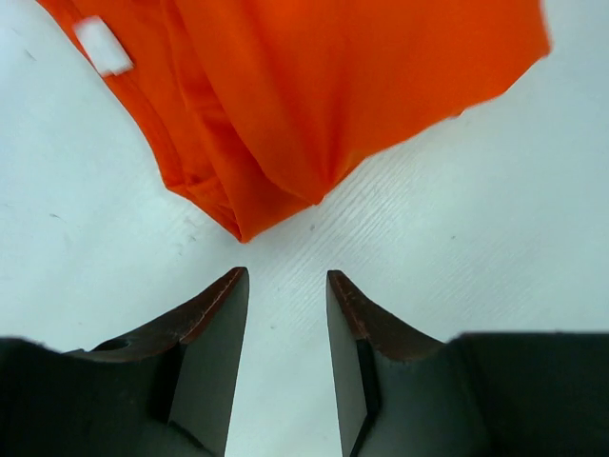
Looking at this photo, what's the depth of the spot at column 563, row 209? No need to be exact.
The depth is 0.24 m.

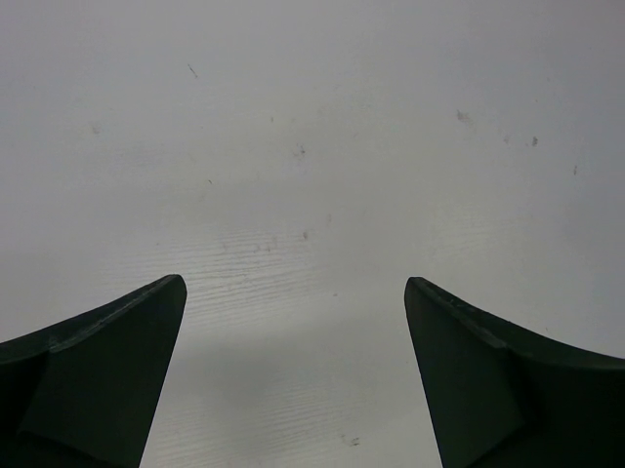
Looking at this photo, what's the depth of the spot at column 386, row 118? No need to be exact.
The depth is 0.41 m.

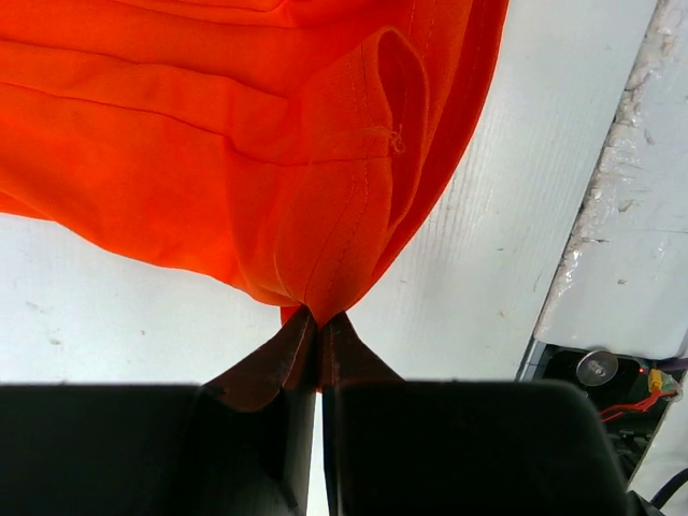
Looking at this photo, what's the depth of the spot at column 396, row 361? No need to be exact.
The depth is 0.30 m.

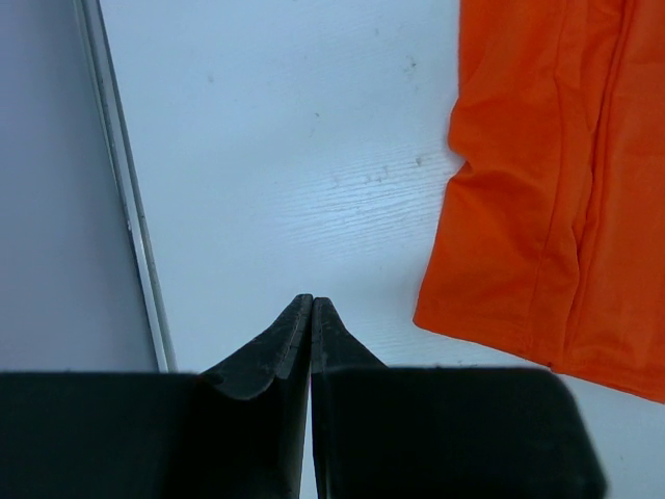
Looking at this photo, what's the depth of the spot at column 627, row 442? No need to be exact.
The depth is 0.34 m.

